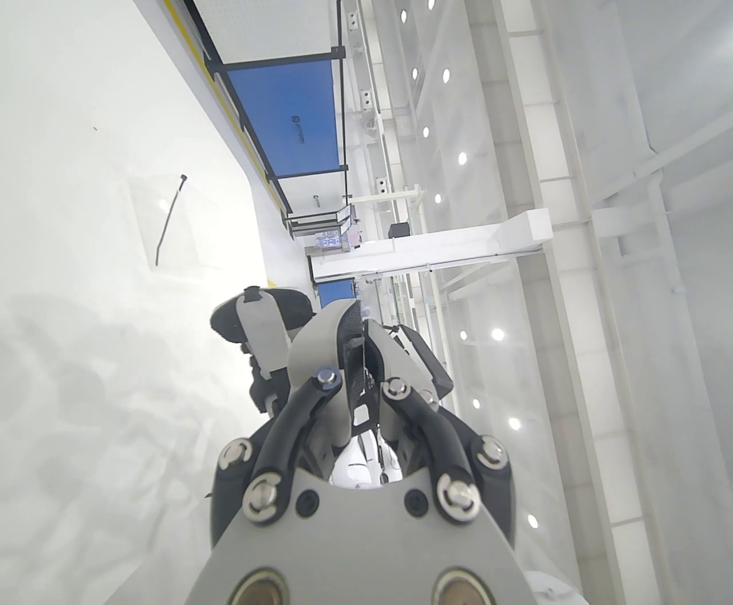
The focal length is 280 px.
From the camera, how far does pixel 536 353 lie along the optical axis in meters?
3.18

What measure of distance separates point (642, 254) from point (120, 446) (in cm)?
342.2

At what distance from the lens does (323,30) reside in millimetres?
1677

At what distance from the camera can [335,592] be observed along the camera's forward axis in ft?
0.16

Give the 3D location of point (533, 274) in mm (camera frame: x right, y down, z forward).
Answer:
(2132, -586, 3197)

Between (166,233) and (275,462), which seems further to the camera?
(166,233)

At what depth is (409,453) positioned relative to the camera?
84 mm

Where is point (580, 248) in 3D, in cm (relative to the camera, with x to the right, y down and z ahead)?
(224.1, -74.2, 261.6)

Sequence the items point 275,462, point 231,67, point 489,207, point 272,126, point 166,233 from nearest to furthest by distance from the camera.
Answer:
point 275,462 → point 166,233 → point 231,67 → point 272,126 → point 489,207

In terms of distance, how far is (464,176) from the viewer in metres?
3.80

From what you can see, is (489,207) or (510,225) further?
(489,207)

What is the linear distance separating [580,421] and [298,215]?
4243 mm

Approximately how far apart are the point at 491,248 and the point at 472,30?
2812 mm

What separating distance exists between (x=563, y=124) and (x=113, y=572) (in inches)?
156.62

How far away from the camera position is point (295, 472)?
6.8 centimetres

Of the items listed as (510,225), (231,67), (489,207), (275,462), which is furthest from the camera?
(489,207)

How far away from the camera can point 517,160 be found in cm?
313.9

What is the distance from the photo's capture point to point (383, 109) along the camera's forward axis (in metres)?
4.89

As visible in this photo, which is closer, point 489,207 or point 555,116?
point 555,116

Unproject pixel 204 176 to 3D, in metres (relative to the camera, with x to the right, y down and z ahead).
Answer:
(-0.259, -0.239, 0.424)

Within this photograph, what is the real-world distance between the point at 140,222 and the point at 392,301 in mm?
5115

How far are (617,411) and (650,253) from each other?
1.52 meters

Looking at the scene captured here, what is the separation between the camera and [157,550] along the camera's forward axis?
8.51 inches
